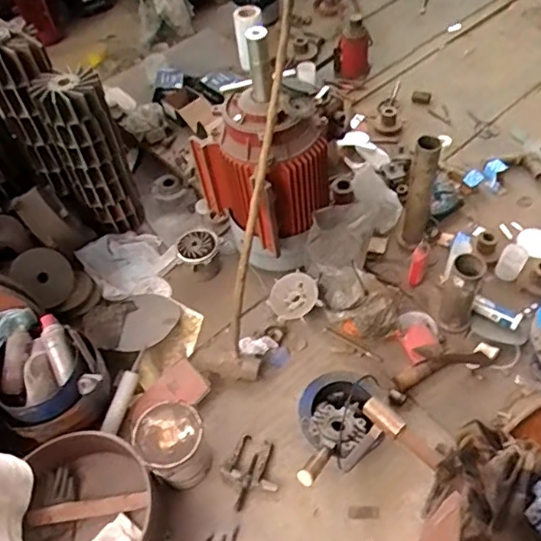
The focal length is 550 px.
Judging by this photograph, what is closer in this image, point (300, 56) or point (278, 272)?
point (278, 272)

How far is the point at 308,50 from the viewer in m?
2.605

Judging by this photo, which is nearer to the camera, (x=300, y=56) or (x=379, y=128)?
(x=379, y=128)

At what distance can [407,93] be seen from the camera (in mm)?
2381

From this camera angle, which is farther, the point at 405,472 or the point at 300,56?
the point at 300,56

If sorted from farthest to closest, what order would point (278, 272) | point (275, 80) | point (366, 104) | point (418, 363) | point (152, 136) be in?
point (366, 104) → point (152, 136) → point (278, 272) → point (418, 363) → point (275, 80)

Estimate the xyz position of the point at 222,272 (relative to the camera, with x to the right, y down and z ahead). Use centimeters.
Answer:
(-16.7, 0.5, 188.8)

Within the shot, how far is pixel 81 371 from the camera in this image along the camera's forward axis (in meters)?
1.511

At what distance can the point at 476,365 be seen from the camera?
1660mm

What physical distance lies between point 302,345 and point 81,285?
30.43 inches

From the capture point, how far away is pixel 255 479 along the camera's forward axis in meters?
1.500

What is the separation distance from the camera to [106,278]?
6.421 ft

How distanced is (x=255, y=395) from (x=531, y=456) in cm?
119.7

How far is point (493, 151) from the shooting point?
2.246 m

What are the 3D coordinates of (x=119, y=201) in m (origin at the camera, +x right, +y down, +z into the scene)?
(-0.524, -0.240, 1.896)

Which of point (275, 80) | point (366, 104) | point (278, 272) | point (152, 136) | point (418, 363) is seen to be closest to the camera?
point (275, 80)

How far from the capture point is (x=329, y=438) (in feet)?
4.600

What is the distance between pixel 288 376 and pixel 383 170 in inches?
34.93

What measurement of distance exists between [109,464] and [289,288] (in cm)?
76.6

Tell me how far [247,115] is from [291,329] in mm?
684

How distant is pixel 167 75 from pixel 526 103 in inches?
60.93

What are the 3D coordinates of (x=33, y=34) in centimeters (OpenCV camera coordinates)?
(-67.6, -67.1, 154.8)

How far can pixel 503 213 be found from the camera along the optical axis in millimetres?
2038
